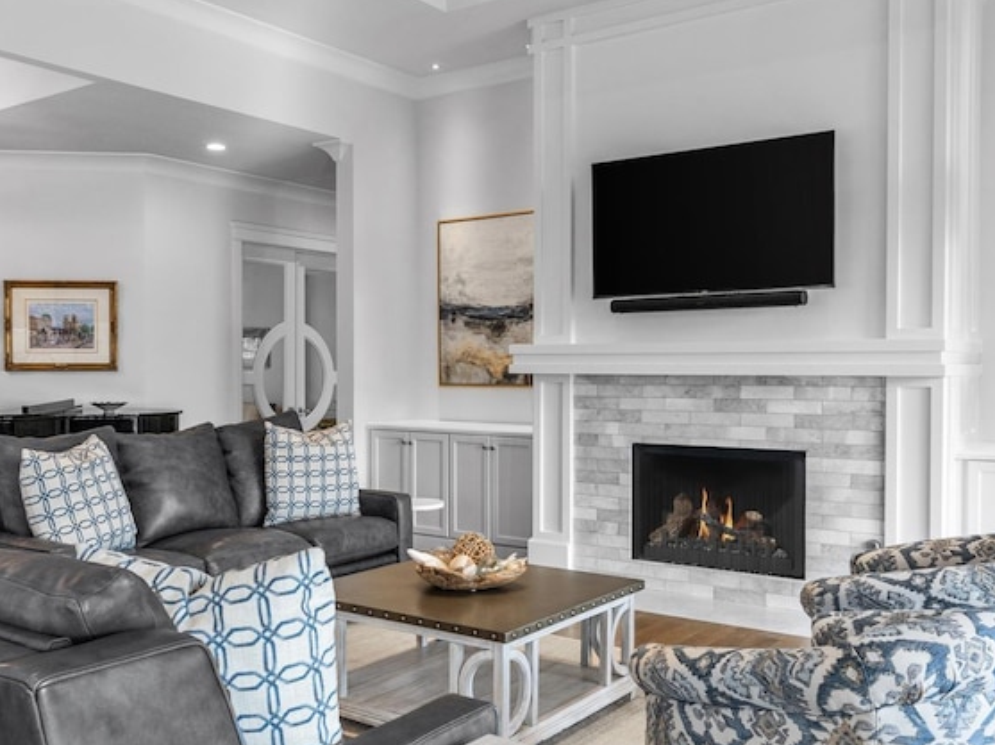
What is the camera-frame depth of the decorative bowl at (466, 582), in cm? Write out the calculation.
Edges: (419, 579), (526, 571)
Actual size parallel to the image plane ≈ 36.1 cm
Apparent size = √((526 − 419)² + (579 − 571)²) = 107 px
Focal length ≈ 1080 px
Distance = focal length × actual size ÷ apparent size = 1080 × 36.1 ÷ 107 = 364.4 cm
